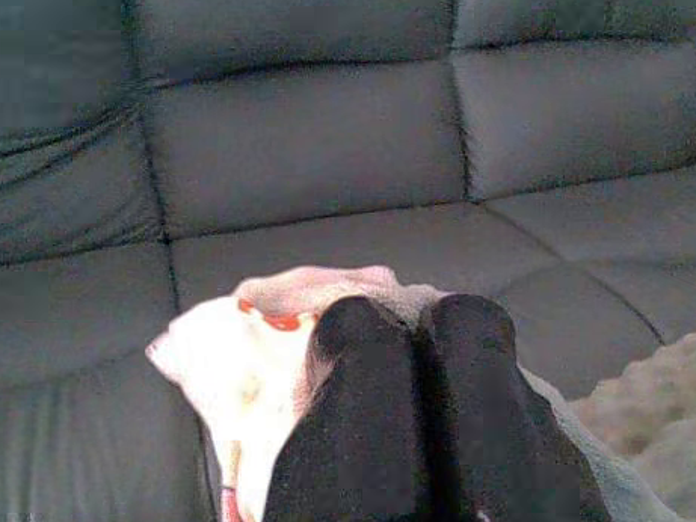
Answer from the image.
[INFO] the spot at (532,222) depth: 1.010 m
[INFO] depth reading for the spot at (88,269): 0.900 m
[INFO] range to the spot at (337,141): 1.045 m
